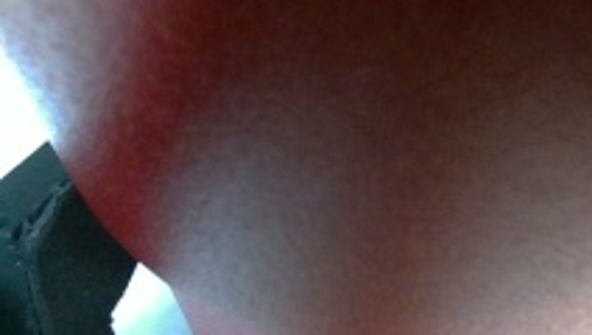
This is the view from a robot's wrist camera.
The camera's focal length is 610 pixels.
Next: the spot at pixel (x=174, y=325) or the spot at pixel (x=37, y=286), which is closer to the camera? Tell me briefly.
Closer: the spot at pixel (x=37, y=286)

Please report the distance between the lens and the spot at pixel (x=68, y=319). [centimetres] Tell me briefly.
Around 8.1 cm.

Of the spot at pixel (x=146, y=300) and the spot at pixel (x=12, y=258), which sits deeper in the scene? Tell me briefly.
The spot at pixel (x=146, y=300) is further away.

